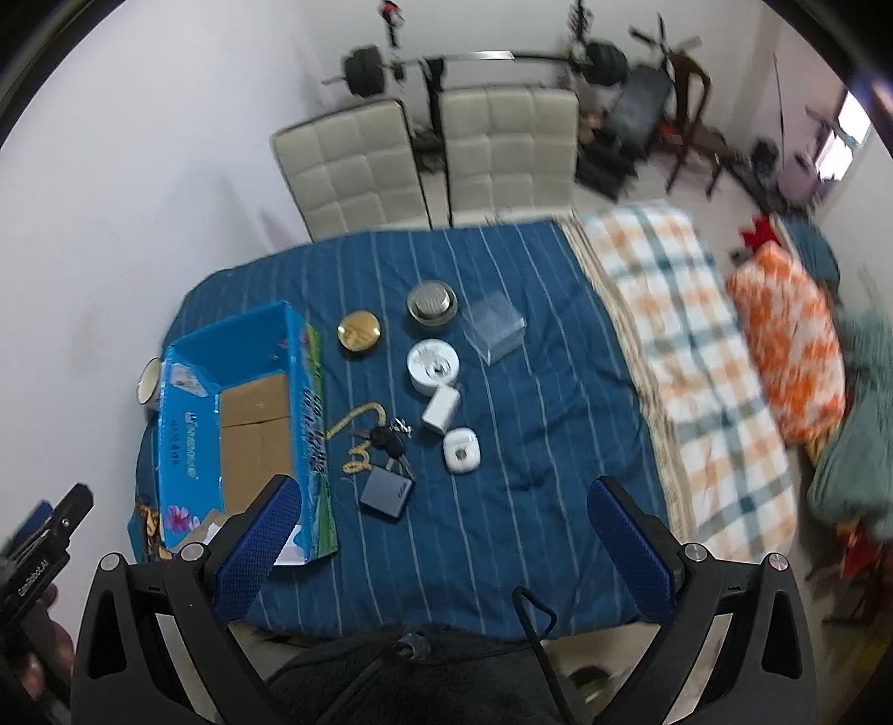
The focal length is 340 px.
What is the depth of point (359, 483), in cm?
45.3
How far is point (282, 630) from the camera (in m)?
0.373
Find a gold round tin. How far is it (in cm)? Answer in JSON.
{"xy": [358, 331], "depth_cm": 52.4}
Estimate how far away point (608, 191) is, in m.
1.556
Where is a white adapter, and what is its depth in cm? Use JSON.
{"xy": [440, 410], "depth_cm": 44.2}
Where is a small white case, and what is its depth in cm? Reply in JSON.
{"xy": [460, 449], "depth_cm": 44.5}
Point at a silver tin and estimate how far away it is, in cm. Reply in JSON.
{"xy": [431, 301], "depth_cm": 50.7}
